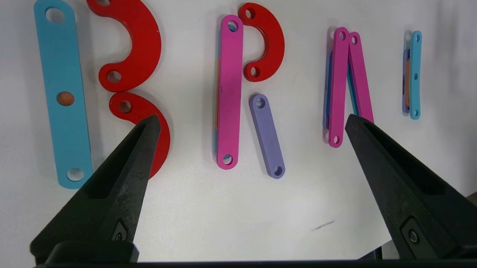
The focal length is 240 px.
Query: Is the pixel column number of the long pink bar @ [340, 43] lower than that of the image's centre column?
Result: no
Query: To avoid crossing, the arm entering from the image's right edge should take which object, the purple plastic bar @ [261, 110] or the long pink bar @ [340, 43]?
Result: the long pink bar
